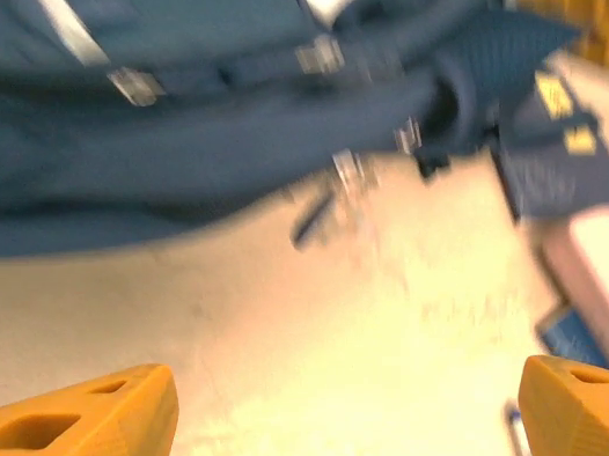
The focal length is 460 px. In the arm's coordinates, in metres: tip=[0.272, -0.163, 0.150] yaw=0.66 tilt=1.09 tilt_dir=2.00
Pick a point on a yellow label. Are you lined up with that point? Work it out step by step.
Yellow label: at (579, 140)
Spot straight below the gripper: (227, 454)
Error right in the picture ≈ 0.299 m
Error up in the picture ≈ 0.286 m
Picture right, in the arm's axes = (cos(yaw), sin(yaw)) = (cos(0.66), sin(0.66)) = (0.790, 0.613)
Picture up, in the arm's axes = (-sin(yaw), cos(yaw)) = (-0.613, 0.790)
Move = error right × picture right + error up × picture up = 0.299 × (0.790, 0.613) + 0.286 × (-0.613, 0.790) = (0.061, 0.409) m
Target = tip + move = (0.272, -0.163) + (0.061, 0.409) = (0.333, 0.246) m
Distance to move = √(0.061² + 0.409²) = 0.414 m
Lined up (within 0.02 m)? 0.414 ≥ 0.02, so no
